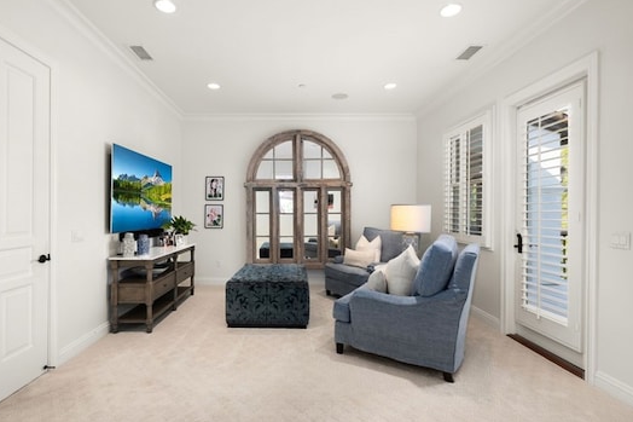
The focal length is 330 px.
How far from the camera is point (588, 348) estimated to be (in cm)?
251

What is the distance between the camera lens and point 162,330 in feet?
10.7

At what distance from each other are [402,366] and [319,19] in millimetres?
2909

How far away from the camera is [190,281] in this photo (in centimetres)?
492

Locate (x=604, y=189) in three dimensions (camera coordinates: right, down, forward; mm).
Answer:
(1943, -149, 2380)

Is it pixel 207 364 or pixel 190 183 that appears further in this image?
pixel 190 183

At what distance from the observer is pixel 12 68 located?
200 centimetres

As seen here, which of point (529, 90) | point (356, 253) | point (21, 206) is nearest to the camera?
point (21, 206)

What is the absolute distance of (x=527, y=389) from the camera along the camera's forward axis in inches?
93.9

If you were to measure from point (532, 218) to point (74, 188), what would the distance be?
409cm

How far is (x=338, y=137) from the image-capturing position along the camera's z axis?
555 cm

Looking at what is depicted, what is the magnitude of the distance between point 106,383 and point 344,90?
13.2 feet

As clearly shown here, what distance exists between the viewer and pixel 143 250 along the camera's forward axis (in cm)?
338

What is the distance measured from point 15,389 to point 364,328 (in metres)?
2.53

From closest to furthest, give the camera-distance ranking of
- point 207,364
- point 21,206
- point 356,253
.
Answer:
point 21,206
point 207,364
point 356,253

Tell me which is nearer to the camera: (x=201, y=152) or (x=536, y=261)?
(x=536, y=261)

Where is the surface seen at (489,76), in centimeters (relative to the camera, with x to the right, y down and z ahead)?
(185, -145, 366)

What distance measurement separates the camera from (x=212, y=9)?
2487mm

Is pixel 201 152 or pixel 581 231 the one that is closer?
pixel 581 231

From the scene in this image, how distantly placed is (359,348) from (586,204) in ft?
6.60

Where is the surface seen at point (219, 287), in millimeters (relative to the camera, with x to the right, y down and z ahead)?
(-1628, 1257, 5267)

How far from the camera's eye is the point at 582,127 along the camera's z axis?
261 cm

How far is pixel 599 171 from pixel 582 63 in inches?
31.8
